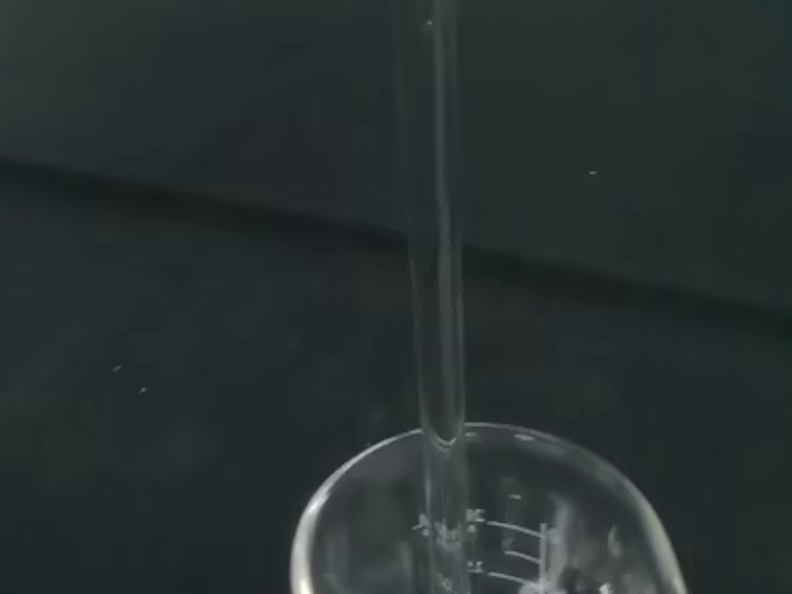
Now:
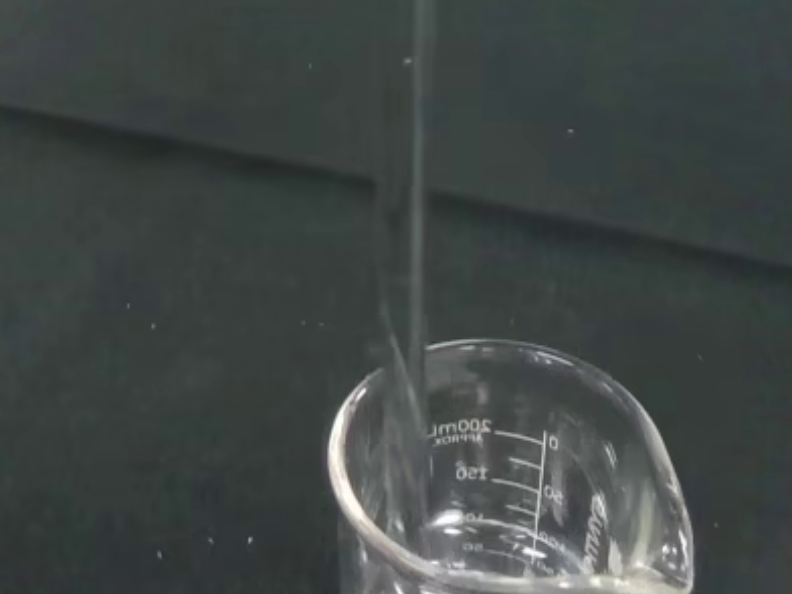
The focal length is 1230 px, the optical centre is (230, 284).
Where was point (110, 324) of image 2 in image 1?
[99, 388]
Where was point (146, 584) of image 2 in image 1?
out of view
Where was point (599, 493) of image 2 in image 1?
[603, 592]
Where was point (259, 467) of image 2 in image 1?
[251, 546]
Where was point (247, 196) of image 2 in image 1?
[248, 249]
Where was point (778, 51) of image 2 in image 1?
out of view
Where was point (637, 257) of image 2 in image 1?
[662, 310]
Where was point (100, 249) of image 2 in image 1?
[93, 307]
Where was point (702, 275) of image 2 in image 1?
[732, 330]
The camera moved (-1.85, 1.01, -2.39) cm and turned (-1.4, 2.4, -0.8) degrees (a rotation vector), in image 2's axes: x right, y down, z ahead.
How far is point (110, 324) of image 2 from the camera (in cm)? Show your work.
Same point in image 1: (99, 388)
Lens distortion: small
With the camera's turn undone = (99, 388) rotated by (1.4, -2.4, 0.8) degrees = (46, 356)
Shift in x = 46 − 110 = -64 px
Pixels from centre = 46 − 230 = -184 px
Depth = (focal length × move right − pixels from centre × move ahead) ÷ shift = (1230 × (-1.85) − (-184) × (-2.39)) ÷ (-64) = (-2275.5 − 439.76) ÷ (-64) = -2715.26 ÷ (-64) = 42.4 cm
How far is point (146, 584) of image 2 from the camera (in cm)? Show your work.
Same point in image 1: out of view, so can't triangulate
Depth ≈ 34.7 cm
